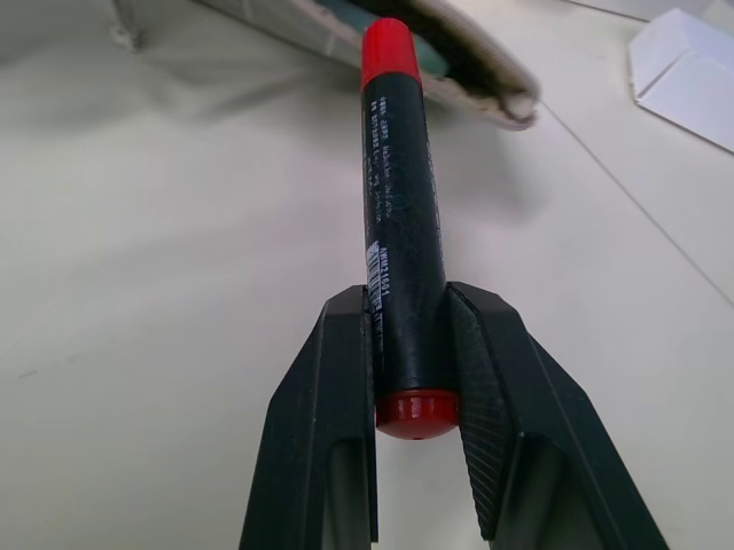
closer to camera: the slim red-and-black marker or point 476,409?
Point 476,409.

